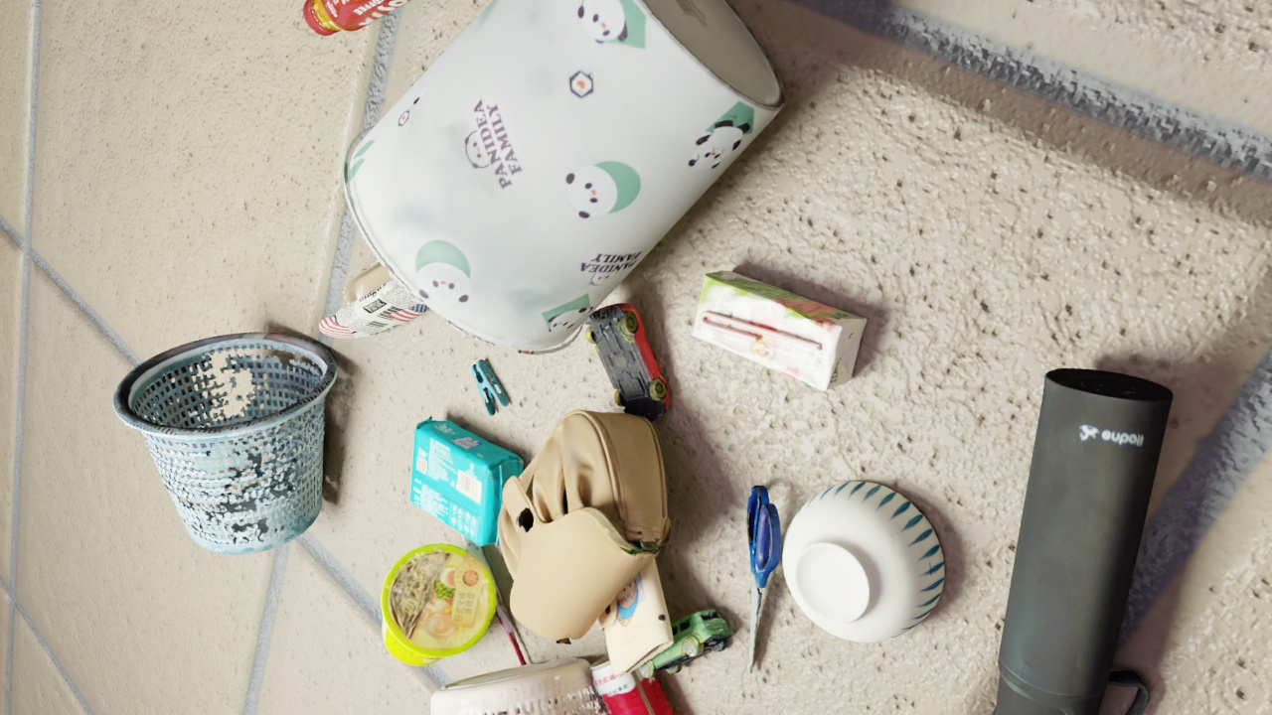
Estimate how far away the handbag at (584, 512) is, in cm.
77.8
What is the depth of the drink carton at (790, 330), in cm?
67.7
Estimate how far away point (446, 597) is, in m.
0.879
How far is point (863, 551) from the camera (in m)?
0.626
